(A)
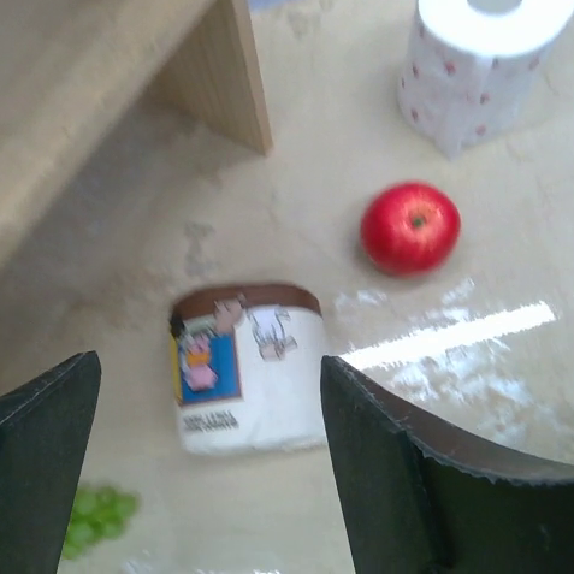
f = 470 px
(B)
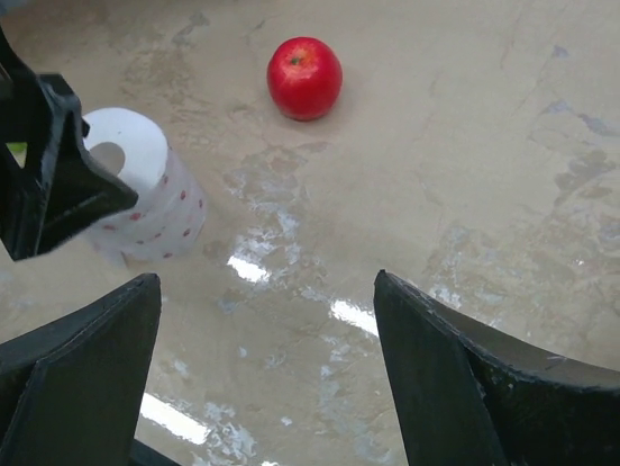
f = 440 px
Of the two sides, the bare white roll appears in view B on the left.
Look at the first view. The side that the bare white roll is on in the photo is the right.
